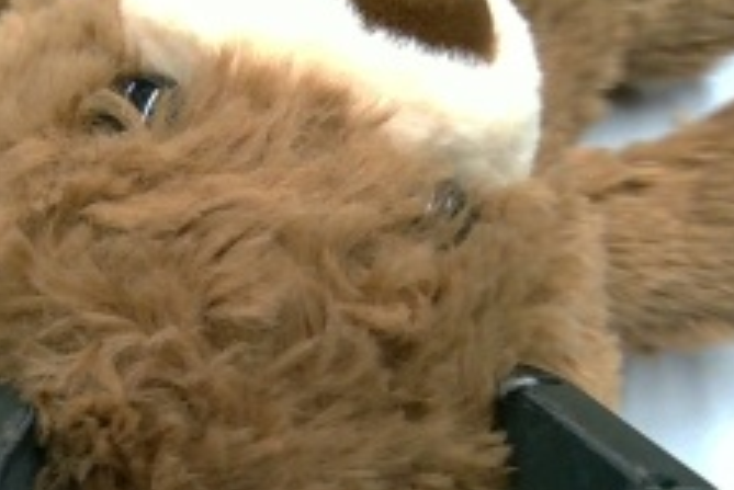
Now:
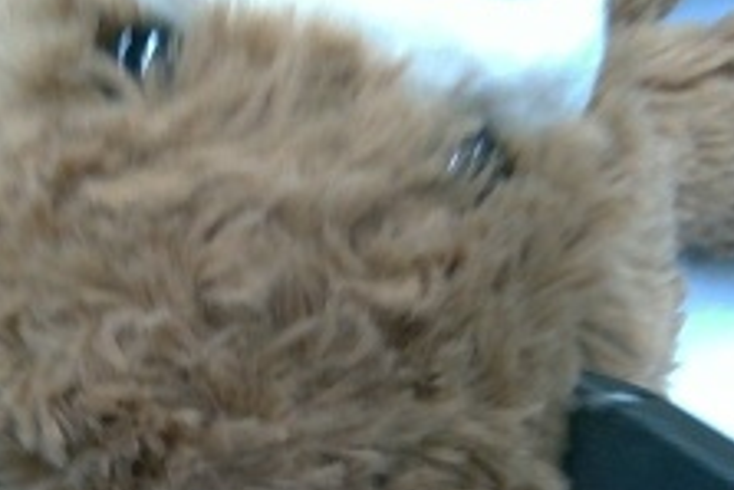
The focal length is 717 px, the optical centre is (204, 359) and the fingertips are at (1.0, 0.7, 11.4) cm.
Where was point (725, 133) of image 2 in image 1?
[633, 240]
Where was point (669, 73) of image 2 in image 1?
[583, 186]
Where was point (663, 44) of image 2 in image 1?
[576, 162]
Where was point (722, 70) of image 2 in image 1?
[627, 186]
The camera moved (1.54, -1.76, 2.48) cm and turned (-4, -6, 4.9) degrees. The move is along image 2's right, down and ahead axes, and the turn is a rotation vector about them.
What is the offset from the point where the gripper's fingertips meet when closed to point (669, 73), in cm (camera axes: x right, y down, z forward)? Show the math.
Same point in image 1: (583, 186)
Lens distortion: small
Corrected for the turn = (583, 186) rotated by (4, 6, -4.9) degrees = (675, 81)
Parallax in y = 81 - 73 = 8 px, too small to triangulate
Estimated depth ≈ 16.1 cm
Right of the camera ≈ 10.6 cm
Down from the camera ≈ -6.5 cm
From the fingertips = (right, down, depth) - fingertips = (10.6, -6.5, 16.1) - (1.0, 0.7, 11.4) = (9.6, -7.2, 4.7) cm
Between the fingers? no
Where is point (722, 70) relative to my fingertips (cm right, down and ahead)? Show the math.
Same point in image 1: (627, 186)
Lens distortion: small
Corrected for the turn = (627, 186) rotated by (4, 6, -4.9) degrees = (726, 75)
Parallax in y = 75 - 70 = 5 px, too small to triangulate
Estimated depth ≈ 16.2 cm
Right of the camera = (x - centre x) * depth / focal length = (722 - 204) * 16.2 / 717 = 11.7 cm
Down from the camera = (y - centre y) * depth / focal length = (70 - 359) * 16.2 / 717 = -6.5 cm
From the fingertips = (right, down, depth) - fingertips = (11.7, -6.5, 16.2) - (1.0, 0.7, 11.4) = (10.7, -7.2, 4.8) cm
Between the fingers? no
